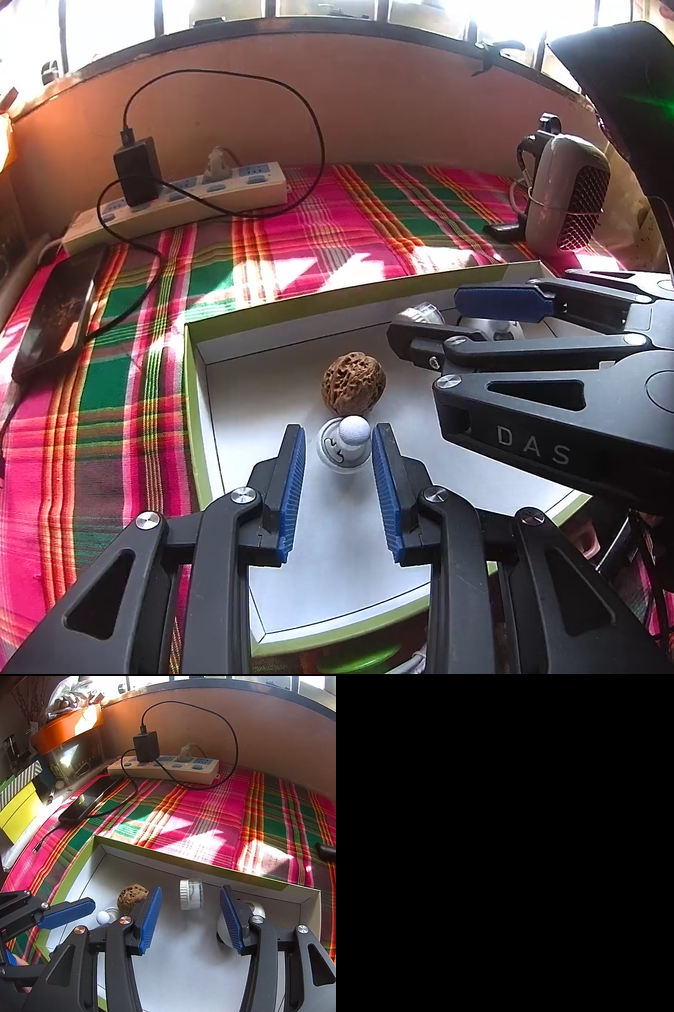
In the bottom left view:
Tell me how wide the jar at [190, 897] is.
1.9 cm
i need the depth for the jar at [190, 897]
a. 4.3 cm b. 7.3 cm c. 12.3 cm
c
